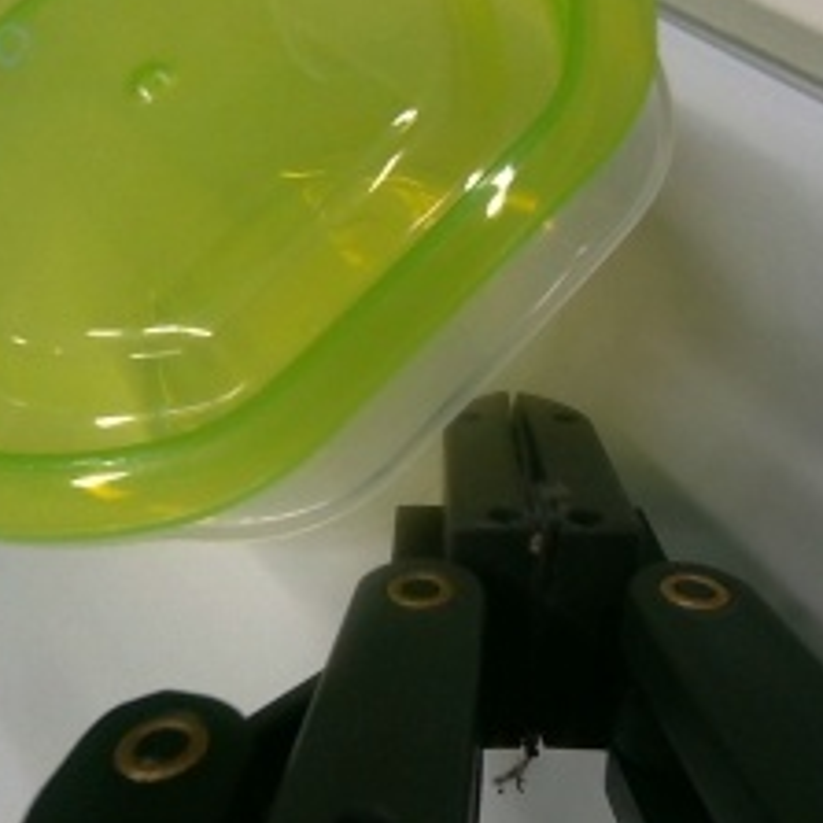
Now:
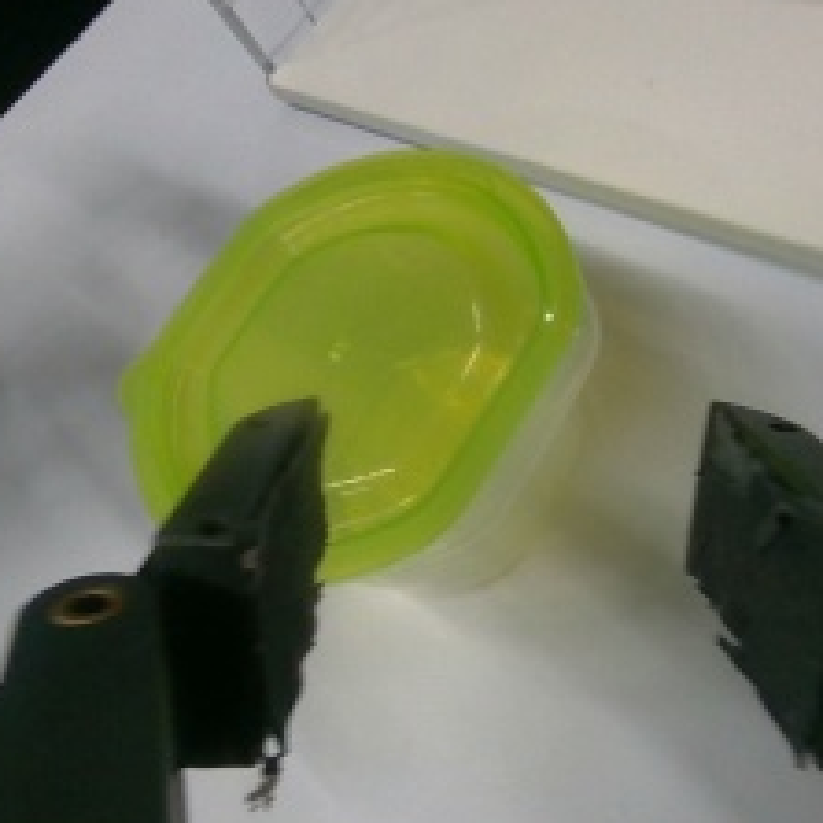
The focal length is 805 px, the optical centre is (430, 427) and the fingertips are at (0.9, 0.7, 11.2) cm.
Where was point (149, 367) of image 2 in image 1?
out of view
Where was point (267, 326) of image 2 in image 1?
[45, 32]
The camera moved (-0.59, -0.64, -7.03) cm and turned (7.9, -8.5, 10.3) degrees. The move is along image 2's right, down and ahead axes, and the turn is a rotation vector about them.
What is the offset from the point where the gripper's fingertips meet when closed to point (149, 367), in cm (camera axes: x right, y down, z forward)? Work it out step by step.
In image 1: out of view, so can't triangulate
Depth by eye ≈ 19.3 cm
Right of the camera = (x − centre x) × depth / focal length = (149 − 430) × 19.3 / 805 = -6.7 cm
Down from the camera = (y − centre y) × depth / focal length = (367 − 427) × 19.3 / 805 = -1.4 cm
Offset = (right, down, depth) − fingertips = (-6.7, -1.4, 19.3) − (0.9, 0.7, 11.2) = (-7.6, -2.1, 8.1) cm
Between the fingers? no
